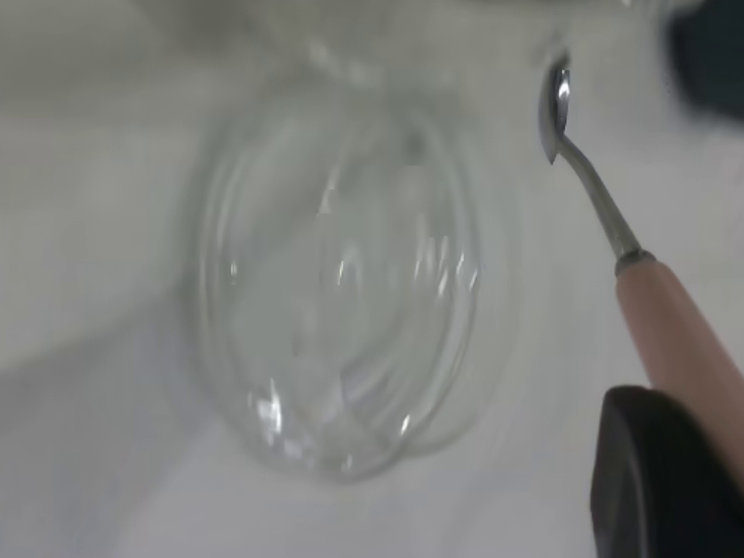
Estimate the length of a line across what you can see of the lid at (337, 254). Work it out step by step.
Actual size ≈ 9.1 cm
Edge pixels: (333, 478), (341, 90)
Size in pixels = sqrt((341 - 333)^2 + (478 - 90)^2) = 388 px
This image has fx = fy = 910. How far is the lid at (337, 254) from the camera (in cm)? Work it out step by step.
Distance from the camera = focal length * actual size / size in pixels = 910 * 9.1 / 388 = 21.3 cm
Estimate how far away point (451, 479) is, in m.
0.25
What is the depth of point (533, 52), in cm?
28.0
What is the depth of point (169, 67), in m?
0.18
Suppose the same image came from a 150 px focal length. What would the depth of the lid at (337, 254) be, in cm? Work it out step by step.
Distance from the camera = focal length * actual size / size in pixels = 150 * 9.1 / 388 = 3.5 cm
